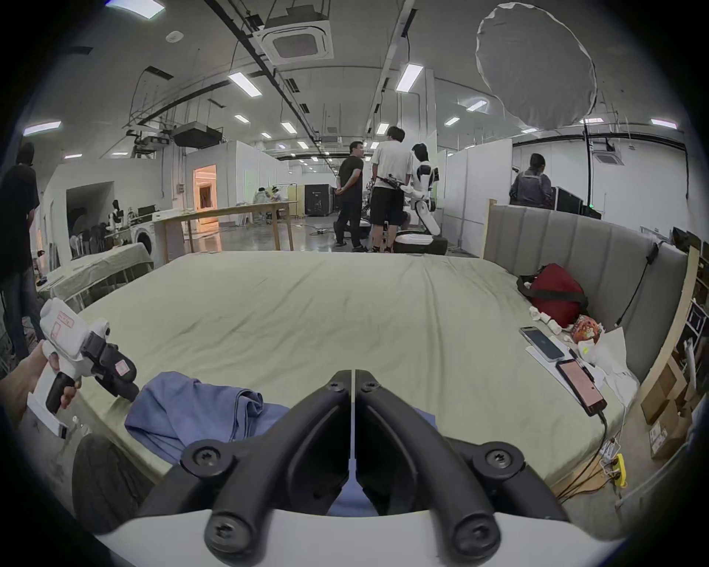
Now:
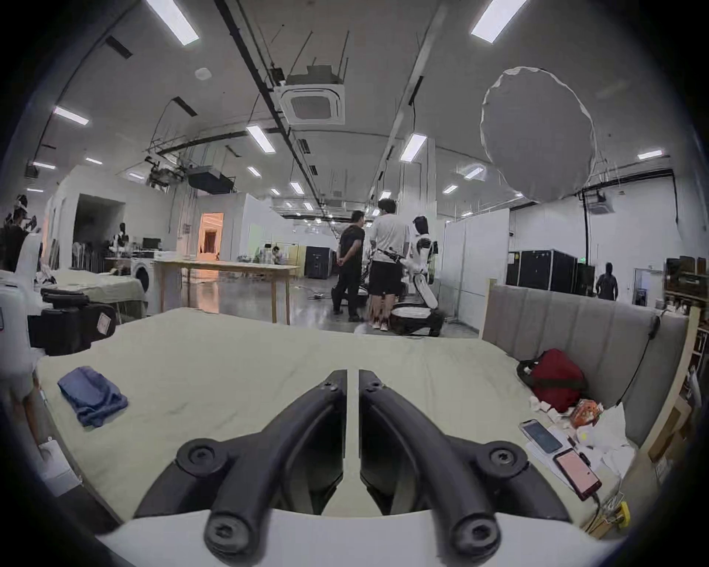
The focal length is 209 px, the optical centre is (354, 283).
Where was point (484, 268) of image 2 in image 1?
[487, 198]
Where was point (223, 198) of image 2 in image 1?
[213, 150]
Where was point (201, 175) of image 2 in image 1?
[186, 132]
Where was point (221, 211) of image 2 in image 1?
[212, 163]
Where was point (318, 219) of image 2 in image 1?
[314, 157]
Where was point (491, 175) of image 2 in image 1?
[495, 108]
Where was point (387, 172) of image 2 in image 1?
[384, 104]
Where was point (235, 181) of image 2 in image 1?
[223, 131]
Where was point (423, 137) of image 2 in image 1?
[419, 68]
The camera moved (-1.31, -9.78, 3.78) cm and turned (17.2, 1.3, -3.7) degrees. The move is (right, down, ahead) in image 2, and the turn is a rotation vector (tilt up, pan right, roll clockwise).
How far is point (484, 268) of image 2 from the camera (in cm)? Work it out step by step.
Match in image 1: (487, 198)
Lens distortion: too large to triangulate
Depth: about 263.0 cm
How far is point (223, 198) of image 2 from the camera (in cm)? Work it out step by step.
Match in image 1: (213, 150)
Lens distortion: too large to triangulate
Depth: about 618.0 cm
